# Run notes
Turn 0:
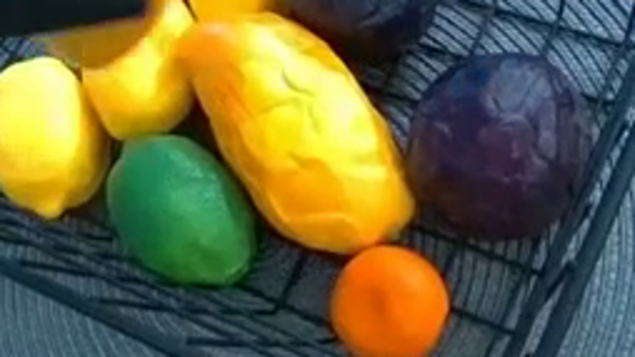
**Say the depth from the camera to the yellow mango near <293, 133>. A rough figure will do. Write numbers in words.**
twenty-nine centimetres

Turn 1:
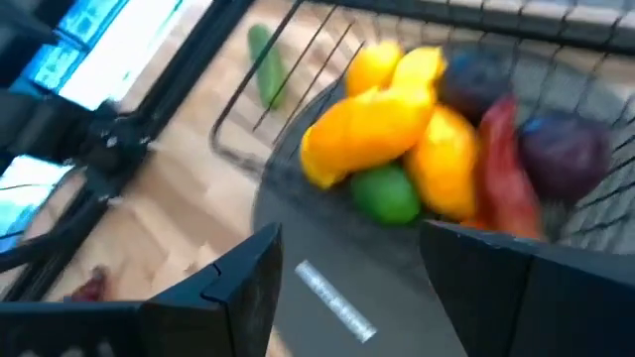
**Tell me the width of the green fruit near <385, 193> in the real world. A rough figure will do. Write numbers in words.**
five centimetres

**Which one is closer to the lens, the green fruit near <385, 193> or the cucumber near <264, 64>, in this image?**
the green fruit

